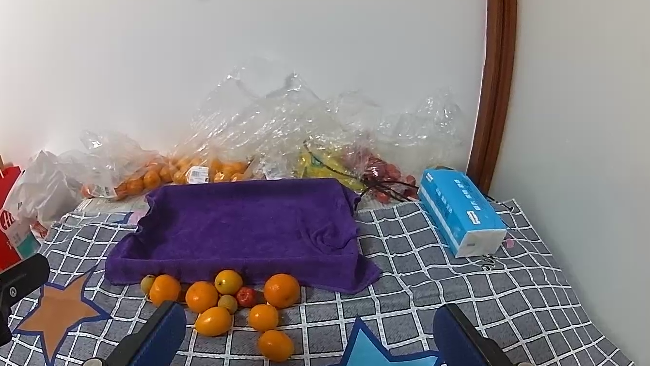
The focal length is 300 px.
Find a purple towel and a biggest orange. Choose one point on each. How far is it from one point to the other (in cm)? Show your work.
Purple towel: at (259, 229), depth ≈ 46.4 cm
Biggest orange: at (280, 291), depth ≈ 33.0 cm
Offset in the image plane ≈ 8.0 cm
Depth offset = 46.4 - 33.0 = 13.4 cm
Distance = √(offset in the image plane² + depth offset²) = √(8.0² + 13.4²) = 15.6 cm
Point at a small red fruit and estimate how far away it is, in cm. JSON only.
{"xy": [245, 295], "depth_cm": 34.0}
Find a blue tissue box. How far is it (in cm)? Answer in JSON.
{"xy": [469, 224], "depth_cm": 37.4}
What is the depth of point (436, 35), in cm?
51.2
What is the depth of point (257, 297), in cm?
35.1
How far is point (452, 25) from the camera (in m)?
0.496
